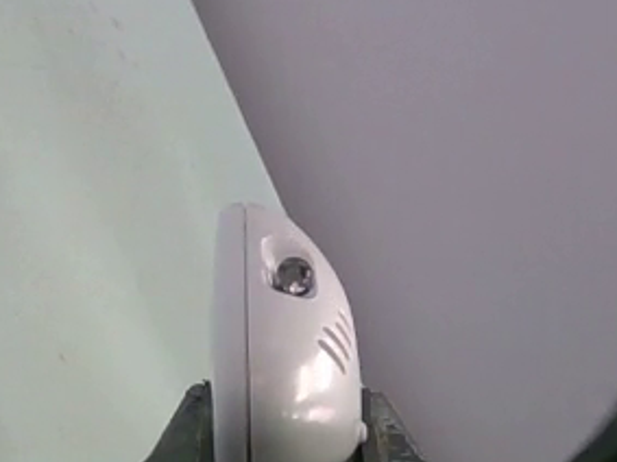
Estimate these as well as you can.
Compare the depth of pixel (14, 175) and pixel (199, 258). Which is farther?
pixel (199, 258)
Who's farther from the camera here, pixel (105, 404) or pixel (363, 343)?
pixel (363, 343)
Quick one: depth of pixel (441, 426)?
0.820 m
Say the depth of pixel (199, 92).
0.767 m
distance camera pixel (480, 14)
0.813 m
